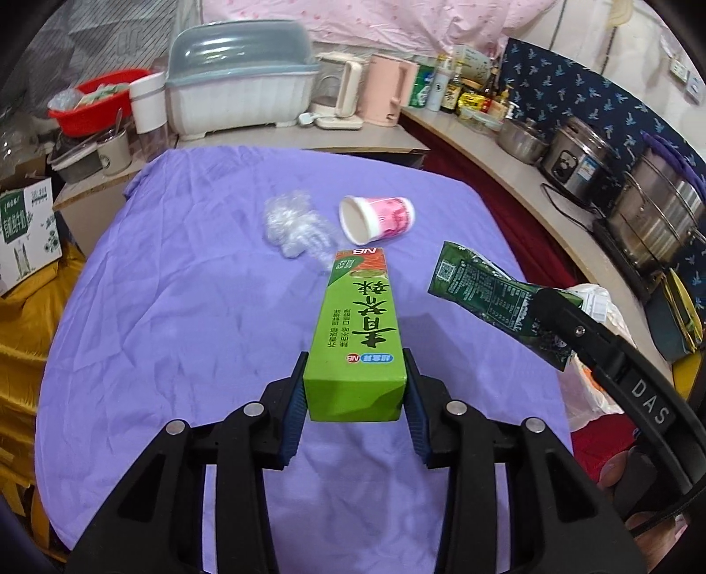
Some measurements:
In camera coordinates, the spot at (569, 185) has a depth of 62 centimetres.
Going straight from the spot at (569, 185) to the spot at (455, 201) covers 53 centimetres.
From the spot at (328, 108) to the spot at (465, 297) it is 72 centimetres.
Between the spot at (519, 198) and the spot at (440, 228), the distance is 30 centimetres.
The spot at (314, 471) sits 19 centimetres from the camera.
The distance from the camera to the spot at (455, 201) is 49 centimetres.
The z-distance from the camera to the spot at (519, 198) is 54 centimetres.
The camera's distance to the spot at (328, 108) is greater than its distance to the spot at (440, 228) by 22 centimetres.
